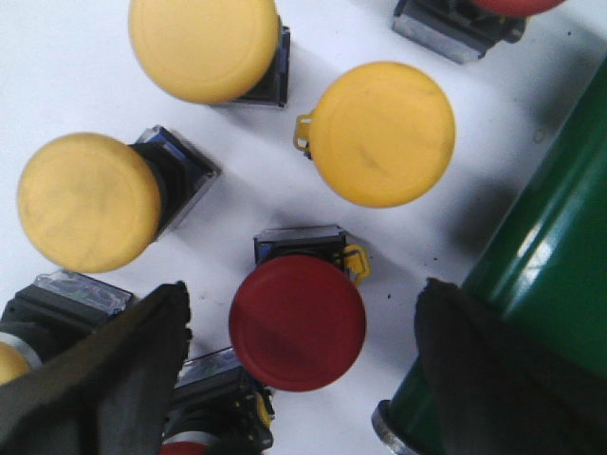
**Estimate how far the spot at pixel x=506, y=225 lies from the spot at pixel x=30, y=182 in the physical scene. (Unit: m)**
Approx. 0.133 m

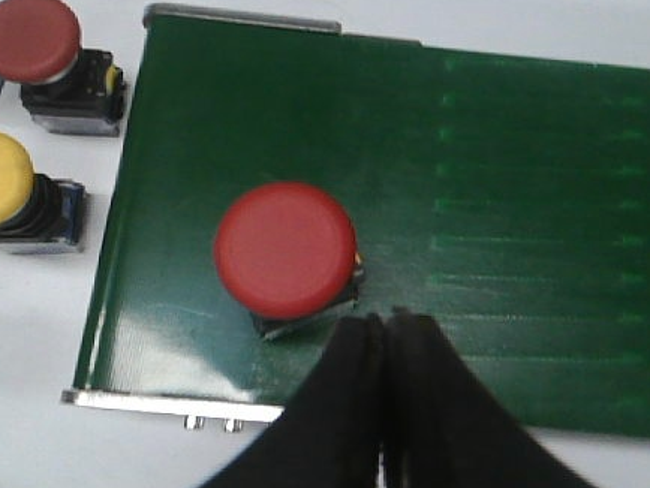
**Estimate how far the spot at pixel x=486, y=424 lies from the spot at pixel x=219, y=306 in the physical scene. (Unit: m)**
Approx. 0.196 m

